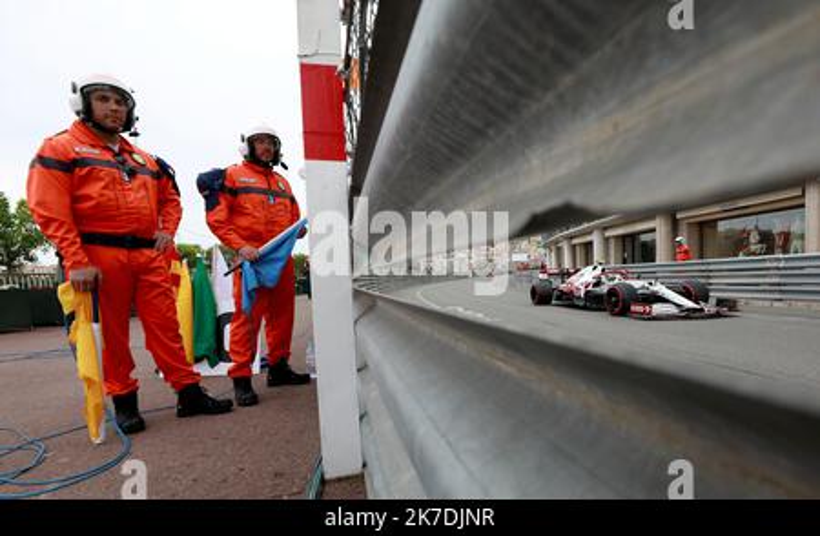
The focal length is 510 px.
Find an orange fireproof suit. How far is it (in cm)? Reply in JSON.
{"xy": [115, 241], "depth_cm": 235.0}
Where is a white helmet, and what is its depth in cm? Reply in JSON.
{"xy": [97, 84], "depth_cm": 232.6}
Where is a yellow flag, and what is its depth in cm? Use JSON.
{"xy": [86, 356], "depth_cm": 207.8}
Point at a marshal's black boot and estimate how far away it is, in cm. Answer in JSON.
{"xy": [199, 403], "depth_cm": 237.8}
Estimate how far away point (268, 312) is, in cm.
297.3
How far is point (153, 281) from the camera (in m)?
2.47
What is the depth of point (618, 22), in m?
0.61
